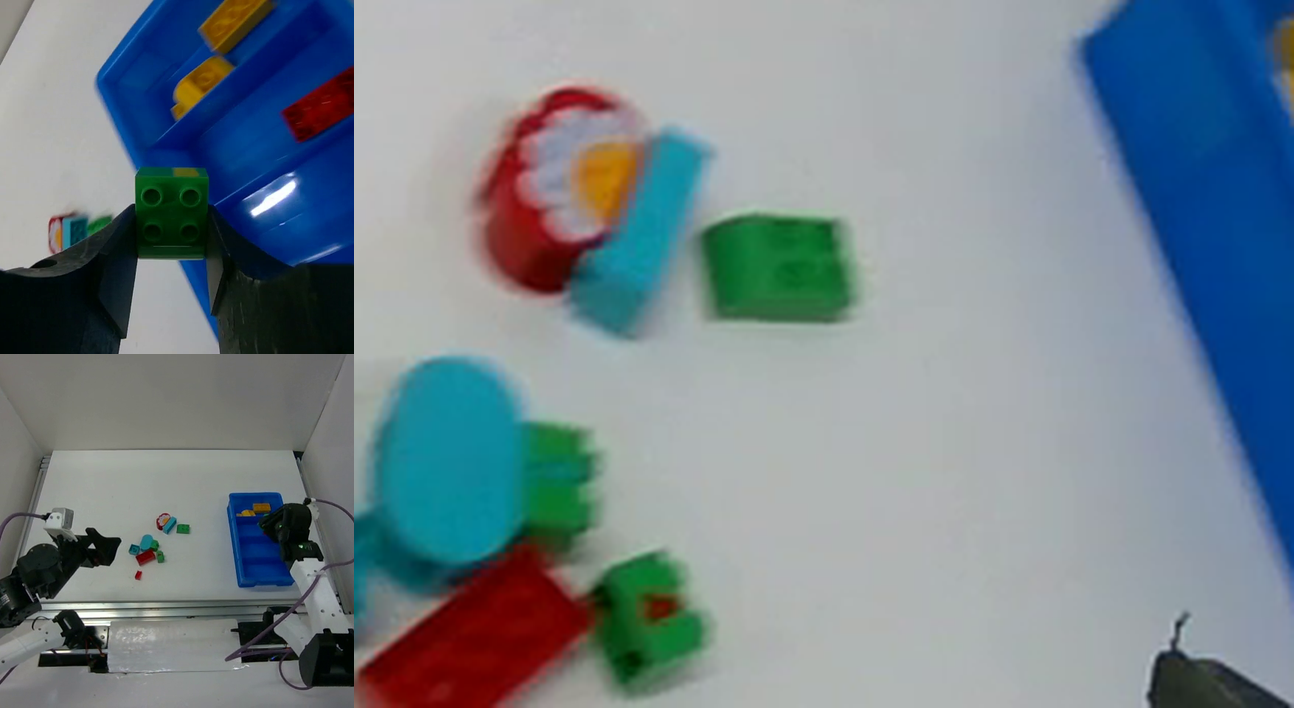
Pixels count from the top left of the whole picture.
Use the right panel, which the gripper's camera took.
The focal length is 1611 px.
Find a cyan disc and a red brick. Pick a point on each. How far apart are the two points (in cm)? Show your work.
Cyan disc: pixel (445, 459), depth ≈ 44.5 cm
Red brick: pixel (474, 648), depth ≈ 44.1 cm
Difference across the image ≈ 5.2 cm
Depth difference = 44.5 − 44.1 = 0.4 cm
Total distance = √(difference across the image² + depth difference²) = √(5.2² + 0.4²) = 5.2 cm
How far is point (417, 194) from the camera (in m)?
0.511
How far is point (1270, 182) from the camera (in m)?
0.581
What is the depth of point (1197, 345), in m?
0.628
